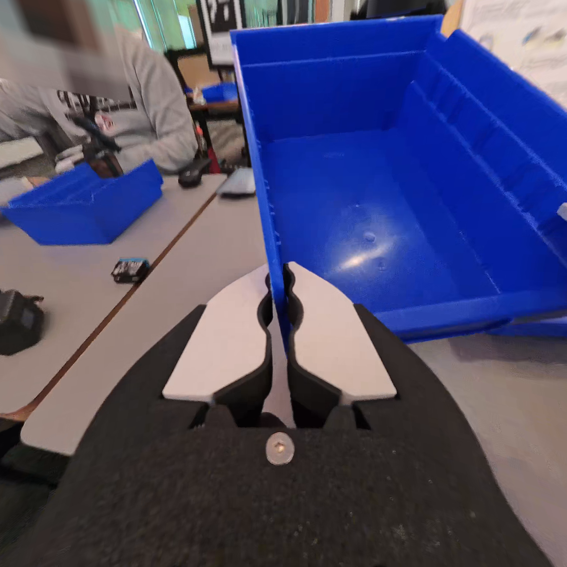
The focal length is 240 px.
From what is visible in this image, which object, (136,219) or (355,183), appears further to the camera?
(136,219)

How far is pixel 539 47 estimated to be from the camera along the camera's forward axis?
1.315ft

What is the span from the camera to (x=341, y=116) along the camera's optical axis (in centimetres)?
29.3

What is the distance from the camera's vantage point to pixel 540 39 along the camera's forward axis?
398 millimetres

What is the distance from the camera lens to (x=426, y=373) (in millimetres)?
68

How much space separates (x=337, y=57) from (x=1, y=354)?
22.75 inches

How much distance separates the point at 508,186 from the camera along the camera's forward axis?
0.191 m

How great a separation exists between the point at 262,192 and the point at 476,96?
0.225 meters

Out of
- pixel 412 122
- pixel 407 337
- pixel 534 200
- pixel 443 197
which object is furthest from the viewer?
pixel 412 122

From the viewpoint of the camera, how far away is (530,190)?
17.7 cm

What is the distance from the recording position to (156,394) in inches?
2.48

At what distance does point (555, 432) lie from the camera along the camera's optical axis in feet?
0.716

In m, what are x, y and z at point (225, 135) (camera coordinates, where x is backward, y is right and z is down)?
(-4.071, -0.988, -2.539)

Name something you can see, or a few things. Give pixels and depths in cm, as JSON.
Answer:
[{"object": "smaller blue bin", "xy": [86, 205], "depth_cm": 47.7}, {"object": "grey sweatshirt", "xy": [147, 116], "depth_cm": 89.3}, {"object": "large blue plastic bin", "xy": [383, 214], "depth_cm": 24.7}]

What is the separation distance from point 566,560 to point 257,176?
33.2cm

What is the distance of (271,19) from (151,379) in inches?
286.41

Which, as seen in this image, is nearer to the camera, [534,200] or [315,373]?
[315,373]

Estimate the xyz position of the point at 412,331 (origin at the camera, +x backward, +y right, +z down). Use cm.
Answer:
(-13.4, 7.2, 2.7)
